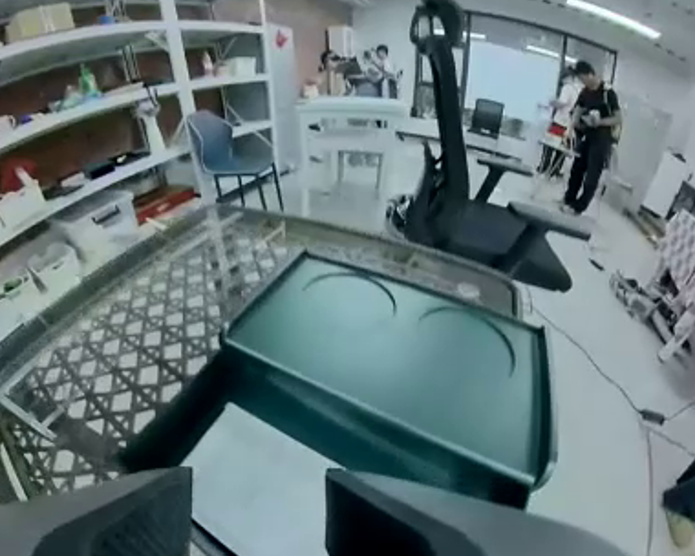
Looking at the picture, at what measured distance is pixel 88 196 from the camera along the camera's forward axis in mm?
1250

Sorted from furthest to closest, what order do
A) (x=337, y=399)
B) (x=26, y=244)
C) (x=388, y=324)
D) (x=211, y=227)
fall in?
(x=26, y=244) → (x=211, y=227) → (x=388, y=324) → (x=337, y=399)

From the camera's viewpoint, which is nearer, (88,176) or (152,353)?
(152,353)

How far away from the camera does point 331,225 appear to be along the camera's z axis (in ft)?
1.64

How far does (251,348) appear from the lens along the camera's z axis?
0.19 m

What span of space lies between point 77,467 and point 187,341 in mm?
186

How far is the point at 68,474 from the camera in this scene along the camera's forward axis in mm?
122

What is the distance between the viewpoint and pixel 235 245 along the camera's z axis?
0.46 metres

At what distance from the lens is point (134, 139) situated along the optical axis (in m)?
1.75

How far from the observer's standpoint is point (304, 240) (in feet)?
1.55

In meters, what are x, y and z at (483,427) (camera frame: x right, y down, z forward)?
(0.092, 0.088, 0.162)

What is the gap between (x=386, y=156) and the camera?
1.78m

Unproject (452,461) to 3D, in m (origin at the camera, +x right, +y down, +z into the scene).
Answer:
(0.072, 0.107, 0.151)

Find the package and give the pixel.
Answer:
(267, 496)

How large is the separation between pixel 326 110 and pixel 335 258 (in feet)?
5.22

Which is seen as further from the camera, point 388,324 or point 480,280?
point 480,280

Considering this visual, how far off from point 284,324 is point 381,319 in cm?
7.9

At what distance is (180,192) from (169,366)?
2027mm
